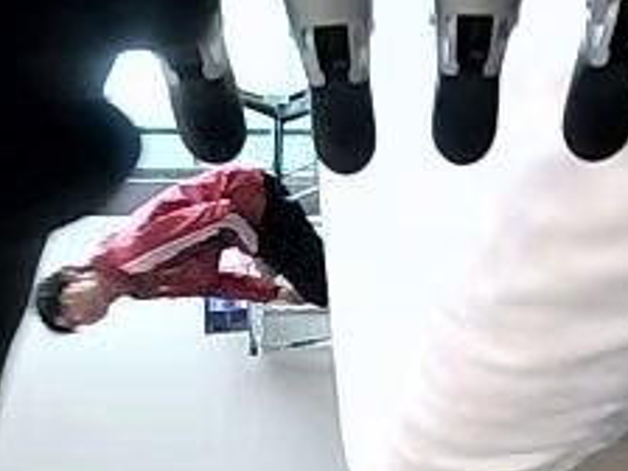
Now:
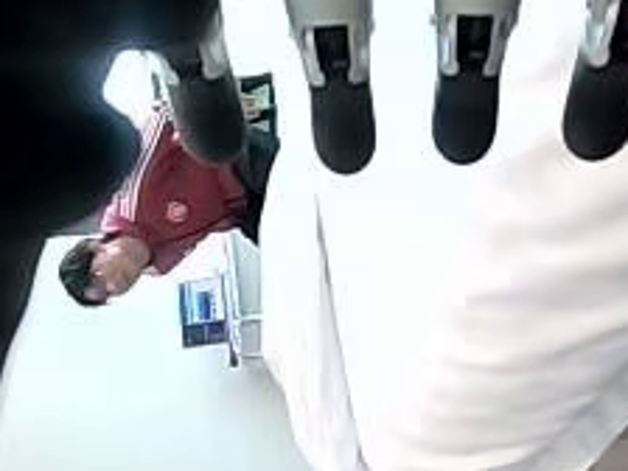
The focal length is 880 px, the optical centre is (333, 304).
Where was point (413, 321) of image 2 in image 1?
[440, 318]
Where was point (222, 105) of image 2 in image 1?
on the gripper
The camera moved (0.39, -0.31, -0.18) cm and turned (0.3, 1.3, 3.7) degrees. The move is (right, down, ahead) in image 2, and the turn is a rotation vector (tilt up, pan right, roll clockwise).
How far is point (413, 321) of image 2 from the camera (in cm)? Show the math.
Same point in image 1: (440, 318)
Lens distortion: small
With the camera's turn undone = (440, 318) rotated by (-0.3, -1.3, -3.7) degrees = (421, 316)
Shift in x = 421 - 413 = 8 px, too small to triangulate
Estimated depth ≈ 55.4 cm
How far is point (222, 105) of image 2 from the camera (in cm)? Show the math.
Same point in image 1: it moves with the camera, so can't triangulate
Estimated depth ≈ 16.3 cm
